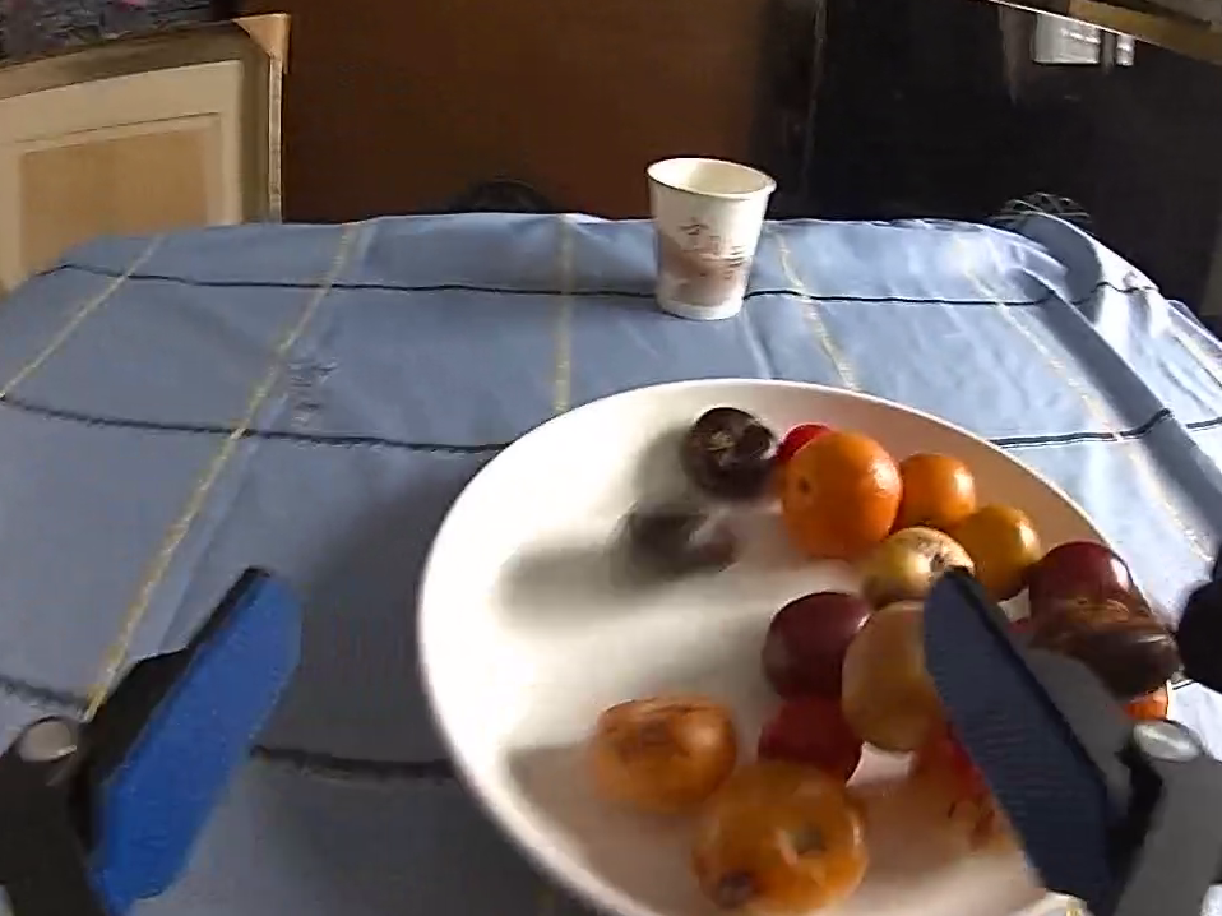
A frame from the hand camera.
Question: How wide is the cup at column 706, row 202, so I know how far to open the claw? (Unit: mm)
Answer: roughly 61mm

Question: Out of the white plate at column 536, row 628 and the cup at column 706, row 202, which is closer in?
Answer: the white plate

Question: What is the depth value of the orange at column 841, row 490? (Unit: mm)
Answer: roughly 273mm

